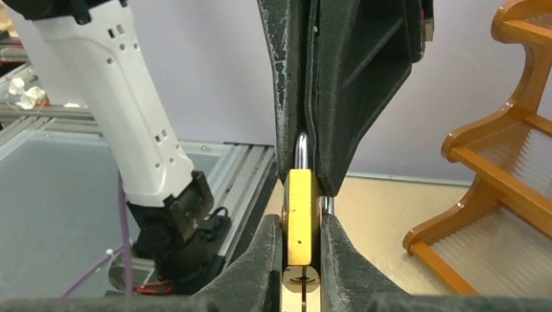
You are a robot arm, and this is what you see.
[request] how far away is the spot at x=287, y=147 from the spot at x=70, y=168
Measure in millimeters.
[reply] 734 millimetres
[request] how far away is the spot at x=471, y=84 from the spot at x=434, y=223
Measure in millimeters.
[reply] 224 millimetres
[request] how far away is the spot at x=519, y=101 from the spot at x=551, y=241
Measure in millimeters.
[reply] 198 millimetres
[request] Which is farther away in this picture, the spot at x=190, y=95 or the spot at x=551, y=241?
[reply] the spot at x=190, y=95
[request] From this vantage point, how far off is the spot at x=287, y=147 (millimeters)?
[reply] 141 millimetres
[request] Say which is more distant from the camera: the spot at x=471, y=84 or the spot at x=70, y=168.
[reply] the spot at x=70, y=168
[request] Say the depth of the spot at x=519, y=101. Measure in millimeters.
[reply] 476 millimetres
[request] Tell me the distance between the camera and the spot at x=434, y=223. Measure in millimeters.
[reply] 528 millimetres
